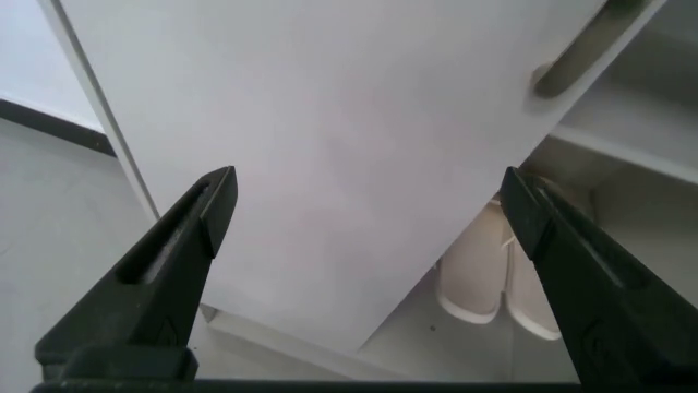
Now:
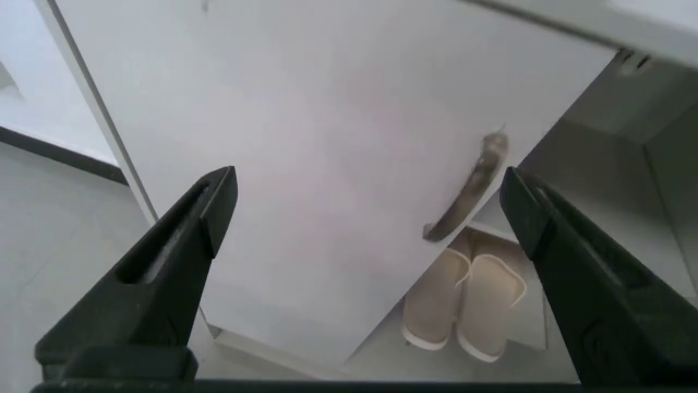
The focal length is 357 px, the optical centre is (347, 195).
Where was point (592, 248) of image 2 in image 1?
on the gripper
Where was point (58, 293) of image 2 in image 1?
[32, 274]
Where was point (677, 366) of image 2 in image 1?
on the gripper
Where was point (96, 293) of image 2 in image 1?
on the gripper
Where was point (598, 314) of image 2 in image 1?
on the gripper
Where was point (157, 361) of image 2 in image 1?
on the gripper
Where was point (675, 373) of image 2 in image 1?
on the gripper
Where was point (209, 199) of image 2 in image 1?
on the gripper
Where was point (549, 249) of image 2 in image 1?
on the gripper
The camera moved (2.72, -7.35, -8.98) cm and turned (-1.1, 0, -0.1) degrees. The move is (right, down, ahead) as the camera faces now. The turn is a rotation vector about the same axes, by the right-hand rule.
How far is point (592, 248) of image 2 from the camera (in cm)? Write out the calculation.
Same point in image 1: it moves with the camera, so can't triangulate
Estimated depth ≈ 8.6 cm
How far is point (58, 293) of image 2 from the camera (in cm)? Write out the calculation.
Same point in image 1: (32, 274)
Lens distortion: small
With the camera's turn undone = (32, 274) rotated by (1.1, 0, 0.1) degrees = (33, 266)
Shift in y = 266 − 293 = -27 px
Pixels from centre = 266 − 195 = 71 px
Depth = (focal length × move down − pixels from centre × move ahead) / shift = (357 × (-7.35) − 71 × (-8.98)) / (-27) = (-2623.95 − (-637.58)) / (-27) = -1986.37 / (-27) = 73.6 cm
